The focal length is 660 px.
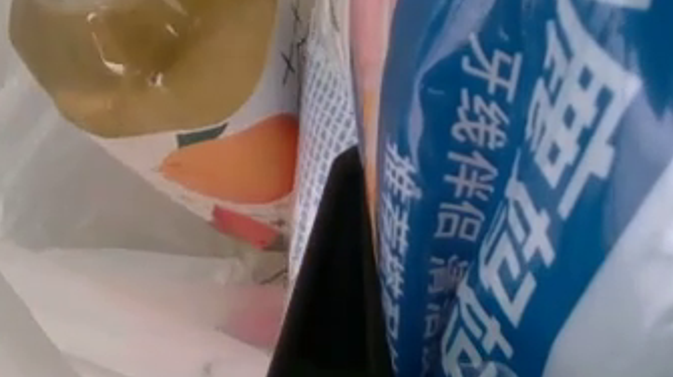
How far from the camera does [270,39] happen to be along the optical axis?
14.1 cm

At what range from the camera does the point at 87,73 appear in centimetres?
13.5

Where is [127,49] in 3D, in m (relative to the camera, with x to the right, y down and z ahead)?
(-0.041, -0.028, 0.130)

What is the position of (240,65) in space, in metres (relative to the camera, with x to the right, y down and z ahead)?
(-0.020, -0.026, 0.139)

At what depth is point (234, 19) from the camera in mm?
136

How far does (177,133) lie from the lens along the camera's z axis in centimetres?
14.3

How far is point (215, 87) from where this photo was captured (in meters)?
0.139

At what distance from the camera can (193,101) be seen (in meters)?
0.139

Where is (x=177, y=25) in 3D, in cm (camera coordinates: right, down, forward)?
(-3.1, -3.2, 13.1)

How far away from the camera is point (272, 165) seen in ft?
0.523

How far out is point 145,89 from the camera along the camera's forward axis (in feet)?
0.446

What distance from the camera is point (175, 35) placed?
0.432 ft
